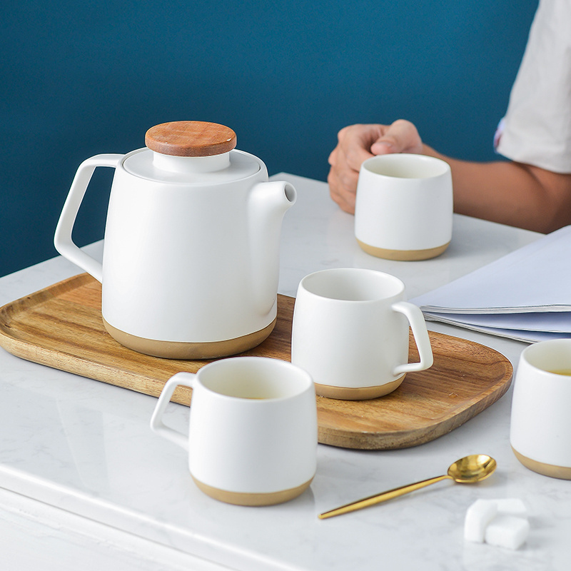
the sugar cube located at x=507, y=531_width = 1.1 inches.
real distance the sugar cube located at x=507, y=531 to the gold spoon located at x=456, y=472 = 3.1 inches.
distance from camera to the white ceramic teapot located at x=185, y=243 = 35.9 inches.
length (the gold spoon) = 4.9 inches.
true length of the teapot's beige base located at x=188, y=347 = 4.8 inches.
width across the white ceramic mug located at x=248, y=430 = 4.2 inches.
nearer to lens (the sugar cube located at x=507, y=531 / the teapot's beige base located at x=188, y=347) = The sugar cube.
